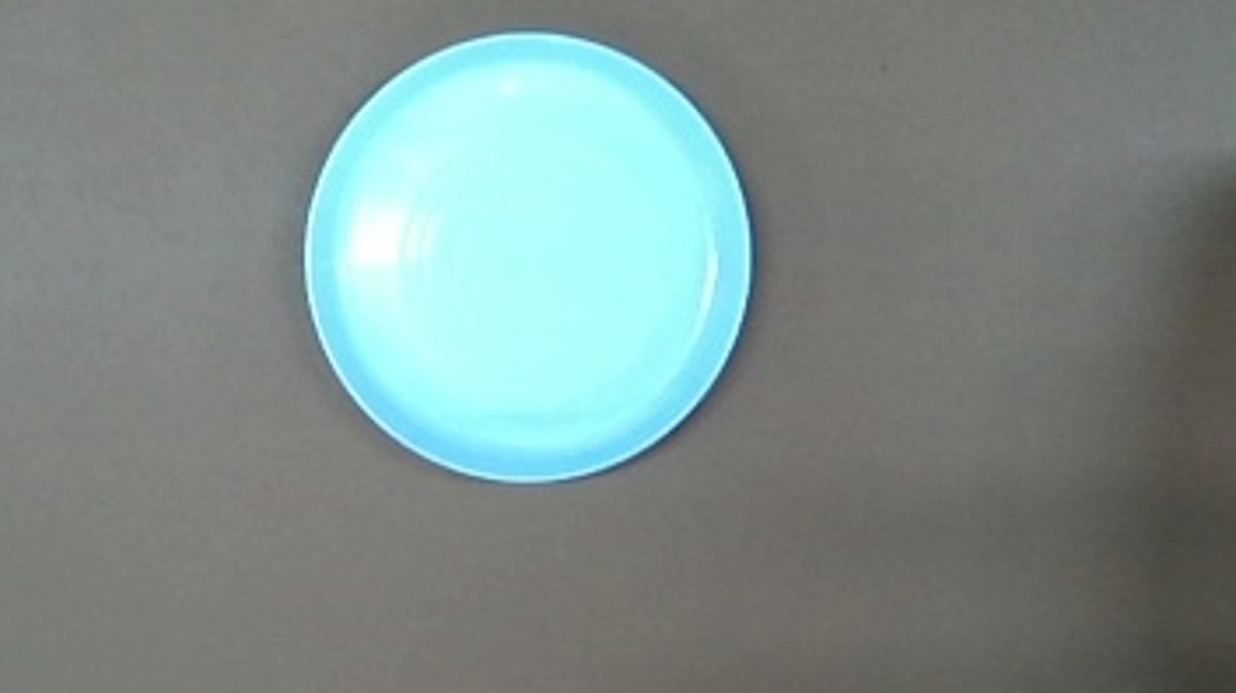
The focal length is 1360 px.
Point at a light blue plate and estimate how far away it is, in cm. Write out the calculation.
Location: (530, 236)
Endpoints: (306, 259), (751, 259)
Apparent size = 751 - 306 = 445 px
Real size: about 18.6 cm
Distance from the camera = focal length * real size / apparent size = 1360 * 18.6 / 445 = 56.8 cm
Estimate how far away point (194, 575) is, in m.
0.599
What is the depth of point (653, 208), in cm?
57.5
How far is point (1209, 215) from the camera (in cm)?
57.8
